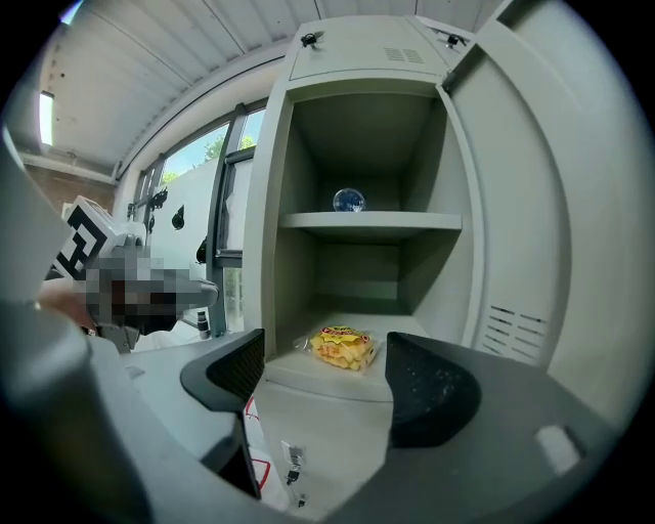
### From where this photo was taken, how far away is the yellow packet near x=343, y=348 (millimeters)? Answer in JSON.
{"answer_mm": 181}

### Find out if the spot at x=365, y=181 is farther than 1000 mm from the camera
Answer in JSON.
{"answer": false}

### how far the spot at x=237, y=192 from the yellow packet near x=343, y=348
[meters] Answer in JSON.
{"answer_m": 1.249}

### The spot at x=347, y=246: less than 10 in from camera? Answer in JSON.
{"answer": false}

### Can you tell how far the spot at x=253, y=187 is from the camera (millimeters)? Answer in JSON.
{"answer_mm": 176}

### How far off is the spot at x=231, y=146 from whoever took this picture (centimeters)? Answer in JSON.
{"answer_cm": 102.3}

